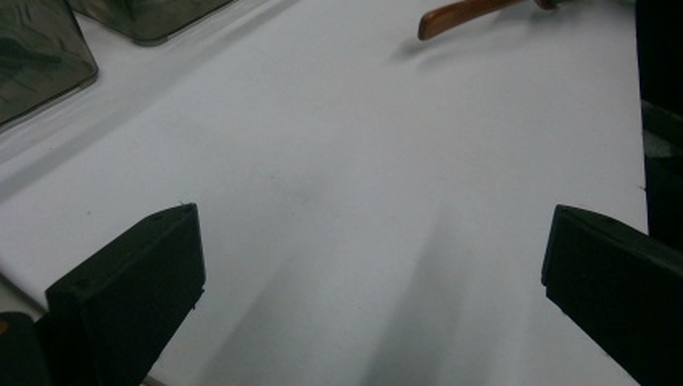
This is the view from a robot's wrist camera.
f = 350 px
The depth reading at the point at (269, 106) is 7 inches.
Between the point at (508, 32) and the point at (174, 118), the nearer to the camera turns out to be the point at (174, 118).
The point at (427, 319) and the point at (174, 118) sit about 6 inches from each other.
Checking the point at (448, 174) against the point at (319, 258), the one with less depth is the point at (319, 258).
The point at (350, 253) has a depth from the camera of 5 inches.
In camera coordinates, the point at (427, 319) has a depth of 5 inches.
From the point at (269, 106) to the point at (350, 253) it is 4 inches.
